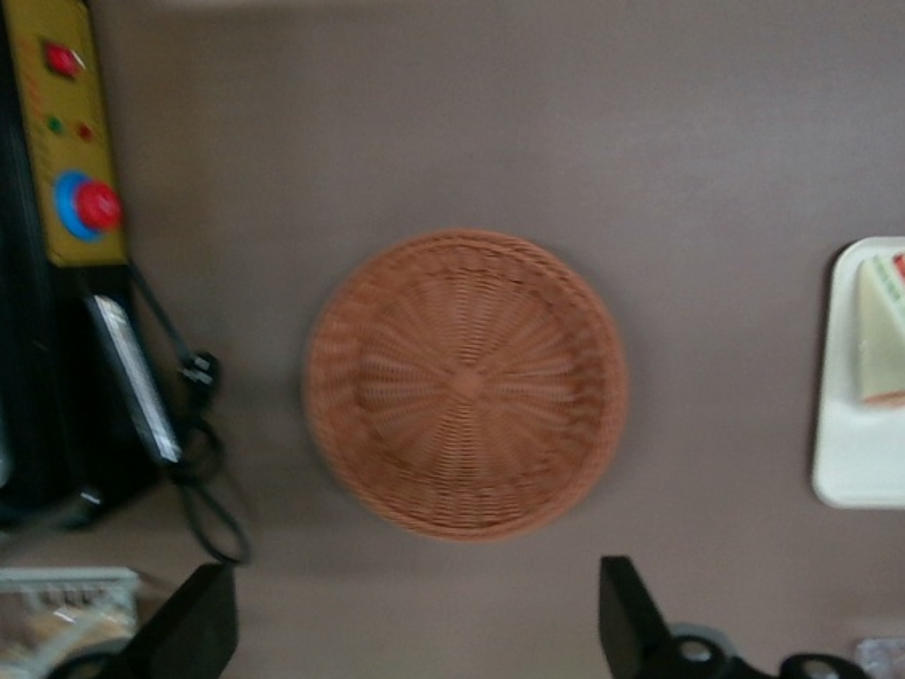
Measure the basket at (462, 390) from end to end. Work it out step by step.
Physical span ≈ 29.7 cm
Endpoints: (304, 386), (626, 386)
Span in the image = 626 - 304 = 322 px
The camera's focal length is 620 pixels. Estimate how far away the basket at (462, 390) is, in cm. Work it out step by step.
Distance = focal length * physical span / span in the image = 620 * 29.7 / 322 = 57.2 cm
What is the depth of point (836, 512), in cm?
62.9
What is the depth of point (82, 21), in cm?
55.4
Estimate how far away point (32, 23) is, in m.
0.500
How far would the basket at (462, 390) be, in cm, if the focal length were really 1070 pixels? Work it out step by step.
Distance = focal length * physical span / span in the image = 1070 * 29.7 / 322 = 98.7 cm
